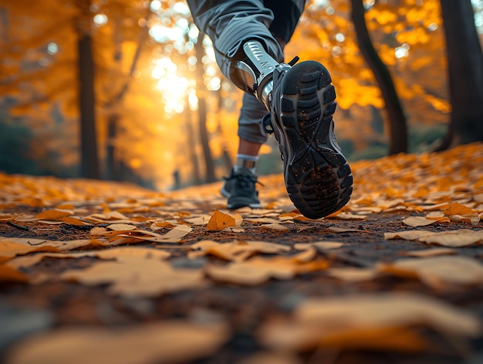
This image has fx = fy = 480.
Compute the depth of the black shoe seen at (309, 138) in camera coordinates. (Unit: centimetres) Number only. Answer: 85
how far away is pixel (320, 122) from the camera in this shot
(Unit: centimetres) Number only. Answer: 86
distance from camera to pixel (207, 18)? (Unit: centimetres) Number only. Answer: 107
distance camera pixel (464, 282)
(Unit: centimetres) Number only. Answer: 54
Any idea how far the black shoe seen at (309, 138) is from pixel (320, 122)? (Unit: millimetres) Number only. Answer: 37
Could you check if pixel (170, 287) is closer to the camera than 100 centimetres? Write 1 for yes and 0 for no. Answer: 1
